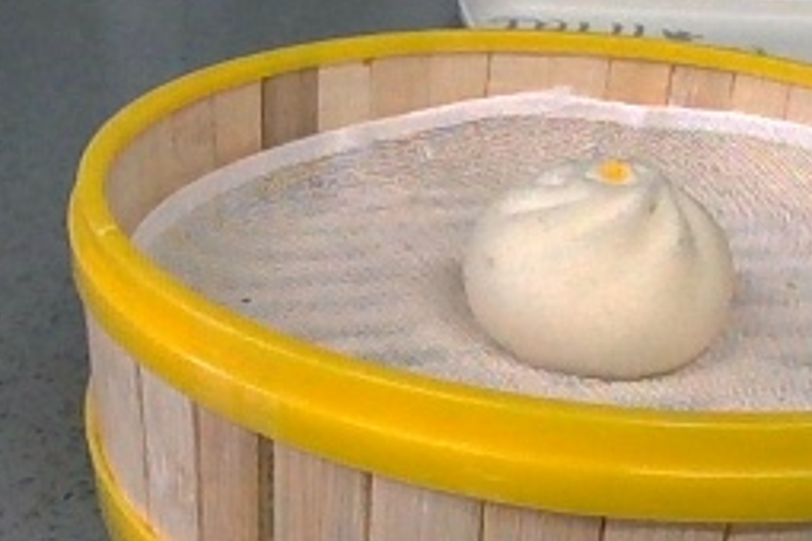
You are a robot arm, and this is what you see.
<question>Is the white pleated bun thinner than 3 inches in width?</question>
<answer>Yes</answer>
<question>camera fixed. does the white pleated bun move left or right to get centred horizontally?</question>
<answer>Left</answer>
